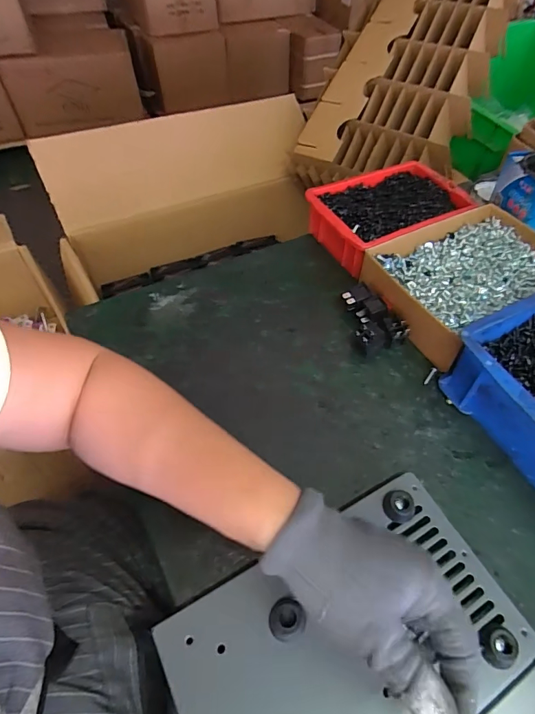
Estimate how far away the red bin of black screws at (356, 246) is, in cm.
57.1
